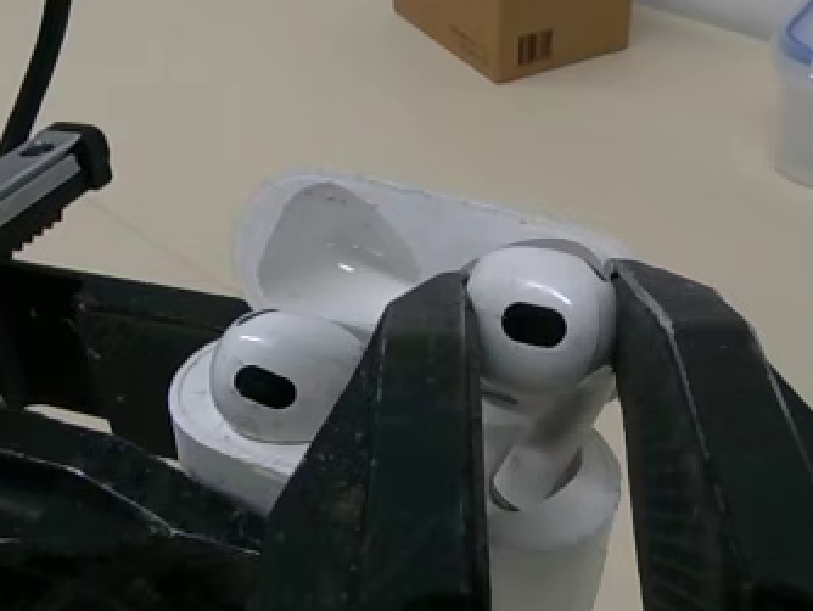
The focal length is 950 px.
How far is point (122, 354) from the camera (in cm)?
13.7
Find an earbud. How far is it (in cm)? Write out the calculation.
Position in the image: (283, 368)
Endpoints: (247, 434), (306, 316)
Apparent size = √((306 - 247)² + (434 - 316)²) = 132 px
Real size ≈ 1.4 cm
Depth = focal length · real size / apparent size = 950 · 1.4 / 132 = 10.1 cm
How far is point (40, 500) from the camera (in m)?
0.097
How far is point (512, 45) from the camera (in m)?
0.567
